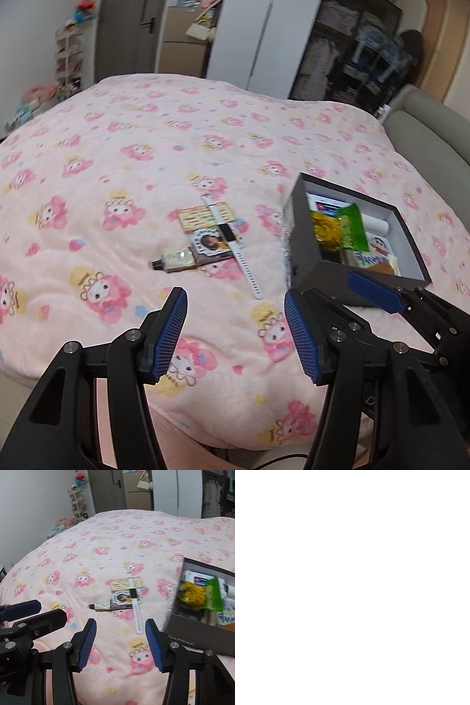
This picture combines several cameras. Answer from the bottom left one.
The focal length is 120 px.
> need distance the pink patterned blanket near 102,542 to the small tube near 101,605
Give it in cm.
44cm
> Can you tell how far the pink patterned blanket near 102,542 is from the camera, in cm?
68cm
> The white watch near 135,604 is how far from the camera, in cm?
36cm
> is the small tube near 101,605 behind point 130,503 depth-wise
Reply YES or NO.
NO
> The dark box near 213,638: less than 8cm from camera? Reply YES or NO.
NO
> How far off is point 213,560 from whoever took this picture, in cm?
46cm
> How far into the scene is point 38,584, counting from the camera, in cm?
48cm
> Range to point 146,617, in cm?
32cm
